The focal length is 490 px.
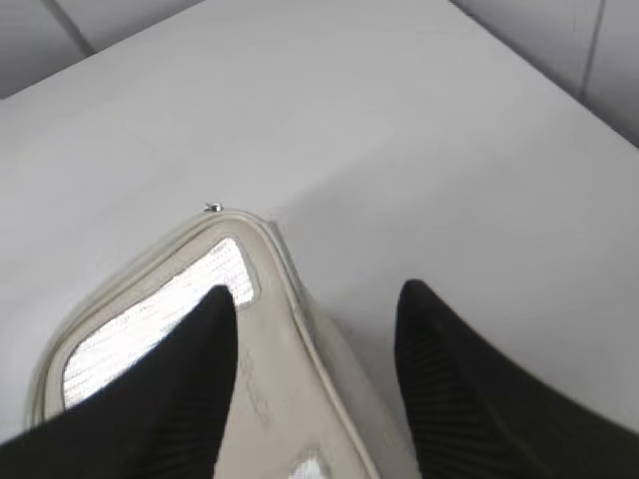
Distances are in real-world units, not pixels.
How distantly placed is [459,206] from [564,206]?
66 millimetres

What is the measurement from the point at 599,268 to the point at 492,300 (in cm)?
6.4

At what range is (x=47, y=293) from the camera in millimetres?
425

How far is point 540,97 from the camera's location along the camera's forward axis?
1.229ft

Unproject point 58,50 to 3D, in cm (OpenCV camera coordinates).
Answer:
(-32.8, -21.4, 61.6)

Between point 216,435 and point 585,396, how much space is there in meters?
0.23

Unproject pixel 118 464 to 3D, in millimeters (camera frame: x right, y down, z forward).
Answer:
(-23, 28, 57)

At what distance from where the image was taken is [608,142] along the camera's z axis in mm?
339

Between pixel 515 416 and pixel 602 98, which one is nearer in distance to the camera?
pixel 515 416

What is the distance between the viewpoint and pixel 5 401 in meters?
0.37

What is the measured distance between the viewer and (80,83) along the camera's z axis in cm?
57.6

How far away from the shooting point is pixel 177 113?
0.49m

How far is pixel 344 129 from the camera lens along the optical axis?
417 millimetres

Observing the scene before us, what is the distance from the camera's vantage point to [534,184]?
0.34 m

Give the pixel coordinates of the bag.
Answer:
(278, 371)

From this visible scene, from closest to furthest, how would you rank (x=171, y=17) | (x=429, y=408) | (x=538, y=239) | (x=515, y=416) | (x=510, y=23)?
(x=515, y=416) → (x=429, y=408) → (x=538, y=239) → (x=510, y=23) → (x=171, y=17)

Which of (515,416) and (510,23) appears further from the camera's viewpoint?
(510,23)

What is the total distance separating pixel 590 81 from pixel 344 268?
0.25m
